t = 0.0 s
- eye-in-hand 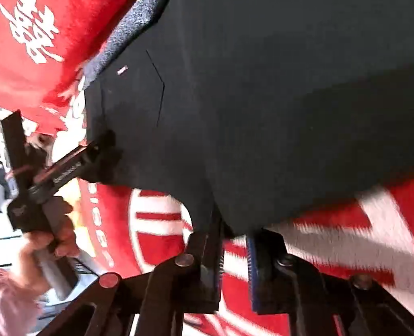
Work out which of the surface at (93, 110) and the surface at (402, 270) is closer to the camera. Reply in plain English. The surface at (402, 270) is nearer.
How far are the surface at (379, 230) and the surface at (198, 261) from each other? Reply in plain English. roughly 8.1 cm
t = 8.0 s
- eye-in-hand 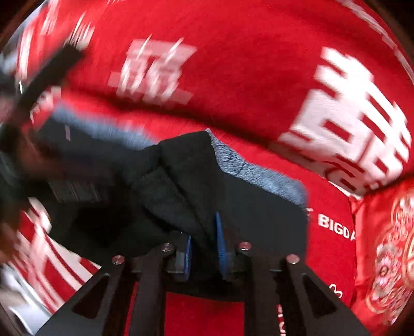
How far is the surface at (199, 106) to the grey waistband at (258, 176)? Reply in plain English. I get 16.0 cm.
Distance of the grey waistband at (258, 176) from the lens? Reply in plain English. Somewhere near 21.2 cm.
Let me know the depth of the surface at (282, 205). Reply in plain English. About 20.2 cm from the camera.
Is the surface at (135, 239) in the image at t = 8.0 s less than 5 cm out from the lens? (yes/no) No
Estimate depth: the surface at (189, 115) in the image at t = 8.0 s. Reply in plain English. I'd estimate 28.6 cm.
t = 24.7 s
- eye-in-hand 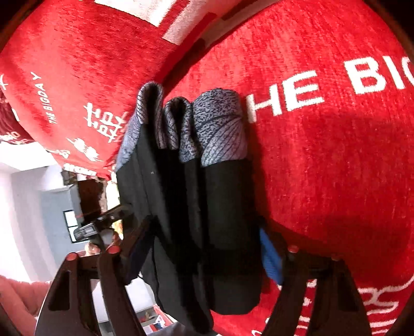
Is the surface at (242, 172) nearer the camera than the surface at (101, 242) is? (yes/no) Yes
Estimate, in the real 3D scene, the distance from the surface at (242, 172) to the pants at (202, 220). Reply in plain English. Close to 3.8 cm.
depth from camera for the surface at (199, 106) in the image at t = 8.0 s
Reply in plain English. It's roughly 26.7 cm from the lens.
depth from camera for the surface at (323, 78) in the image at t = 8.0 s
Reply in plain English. Roughly 16.7 cm from the viewpoint.
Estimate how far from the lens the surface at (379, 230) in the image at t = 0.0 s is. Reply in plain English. The depth is 9.0 cm.
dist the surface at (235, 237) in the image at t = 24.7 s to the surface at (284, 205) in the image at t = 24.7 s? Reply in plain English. Roughly 3.8 cm in a straight line.
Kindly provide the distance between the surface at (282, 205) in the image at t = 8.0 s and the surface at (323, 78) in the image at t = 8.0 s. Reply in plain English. About 22.4 cm apart.
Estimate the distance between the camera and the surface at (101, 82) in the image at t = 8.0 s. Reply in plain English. It's roughly 27.2 cm from the lens.
